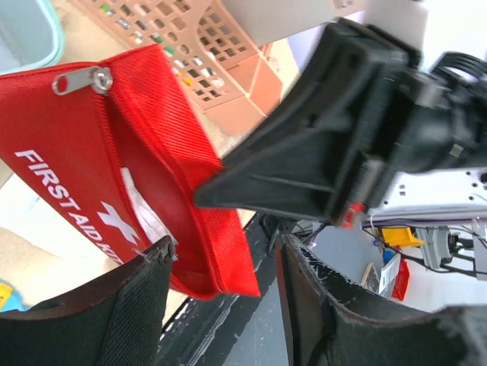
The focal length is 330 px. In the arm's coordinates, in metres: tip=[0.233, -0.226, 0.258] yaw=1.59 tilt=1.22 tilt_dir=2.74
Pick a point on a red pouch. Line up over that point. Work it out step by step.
Red pouch: at (82, 122)
Going straight down, the gripper lands at: (118, 244)
Gap right in the image ≈ -0.053 m
Gap up in the image ≈ 0.053 m
Image right, in the arm's axes = (cos(yaw), sin(yaw)) = (cos(1.59), sin(1.59)) = (-0.019, 1.000)
Image up, in the arm's axes = (-sin(yaw), cos(yaw)) = (-1.000, -0.019)
Move = gap right × image right + gap up × image up = -0.053 × (-0.019, 1.000) + 0.053 × (-1.000, -0.019) = (-0.052, -0.054) m
Target = tip + move = (0.233, -0.226) + (-0.052, -0.054) = (0.181, -0.280) m
Distance to move = √((-0.052)² + (-0.054)²) = 0.075 m
Lined up before the move (within 0.02 m)? 0.075 ≥ 0.02, so no
